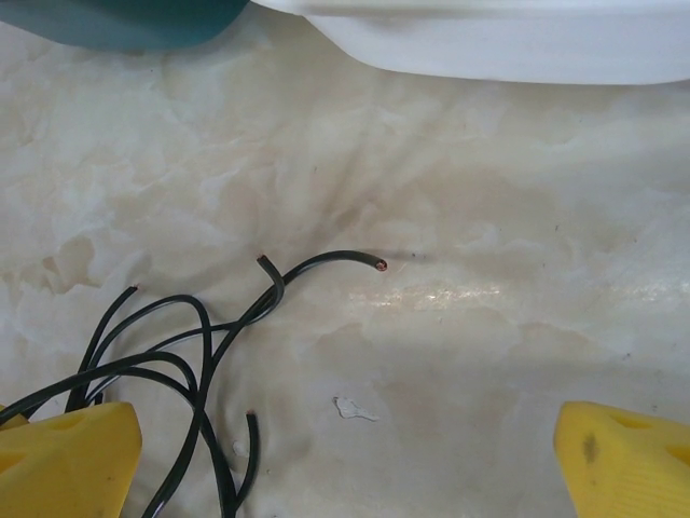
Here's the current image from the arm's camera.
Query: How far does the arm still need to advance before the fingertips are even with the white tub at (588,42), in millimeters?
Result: Something like 28 mm.
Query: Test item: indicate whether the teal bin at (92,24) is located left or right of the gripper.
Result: Left, that's it.
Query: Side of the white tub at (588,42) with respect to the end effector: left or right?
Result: Right!
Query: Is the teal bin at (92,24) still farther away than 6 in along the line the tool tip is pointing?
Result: no
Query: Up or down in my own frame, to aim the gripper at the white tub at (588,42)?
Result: Go up.
